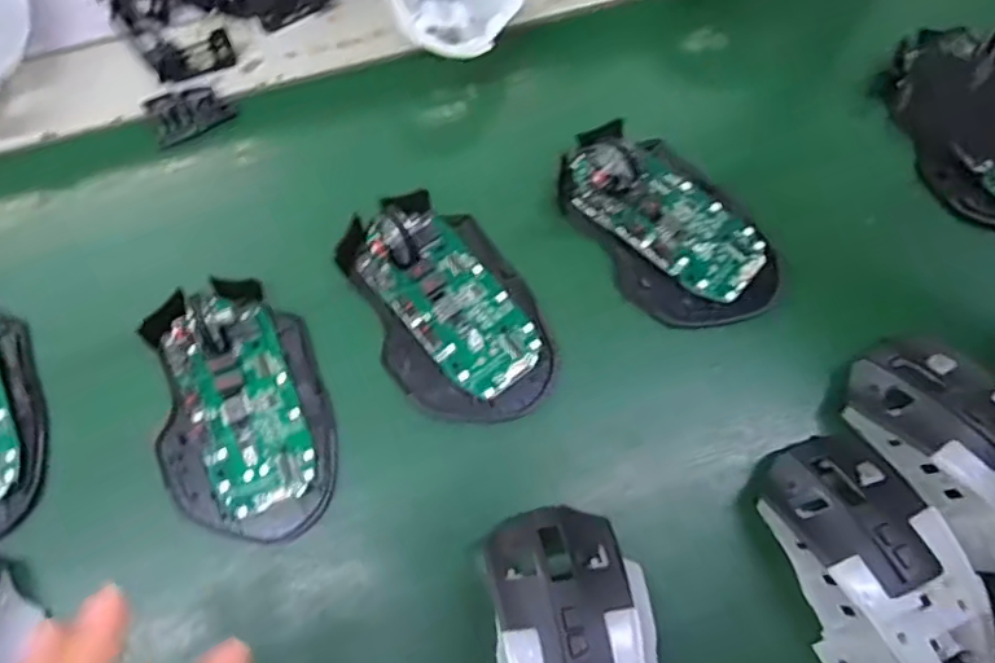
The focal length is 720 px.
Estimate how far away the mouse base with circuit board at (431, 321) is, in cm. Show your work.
Edge pixels: (392, 196), (500, 423)
Actual size: about 11.1 cm
Size in pixels = sqrt((500 - 392)^2 + (423 - 196)^2) = 251 px
Depth = focal length * actual size / size in pixels = 720 * 11.1 / 251 = 31.8 cm
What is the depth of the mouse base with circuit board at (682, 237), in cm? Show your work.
Edge pixels: (576, 136), (755, 315)
Actual size: about 12.1 cm
Size in pixels = sqrt((755 - 576)^2 + (315 - 136)^2) = 253 px
Depth = focal length * actual size / size in pixels = 720 * 12.1 / 253 = 34.4 cm
